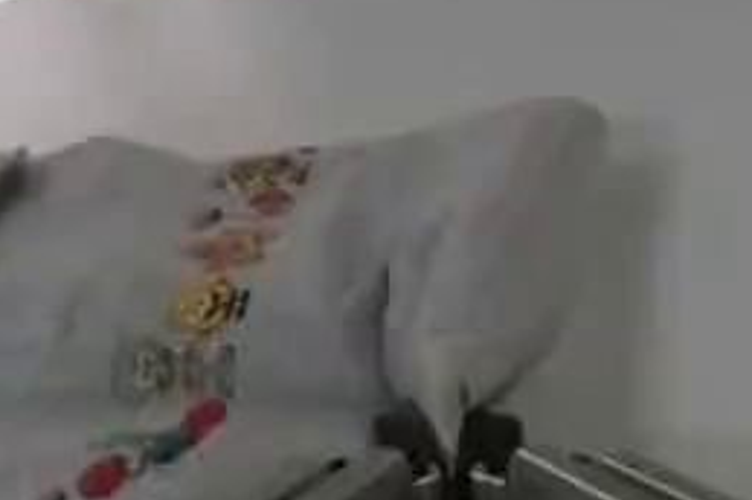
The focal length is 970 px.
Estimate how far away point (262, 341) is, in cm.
25.9
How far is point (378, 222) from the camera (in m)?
0.273
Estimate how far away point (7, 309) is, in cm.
31.4
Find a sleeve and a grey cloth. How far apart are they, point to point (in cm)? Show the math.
Sleeve: pixel (500, 170), depth ≈ 26.2 cm
Grey cloth: pixel (126, 324), depth ≈ 28.5 cm
Offset across the image ≈ 11.8 cm
Depth offset = 28.5 - 26.2 = 2.3 cm
Straight-line distance = sqrt(offset across the image^2 + depth offset^2) = sqrt(11.8^2 + 2.3^2) = 12.0 cm
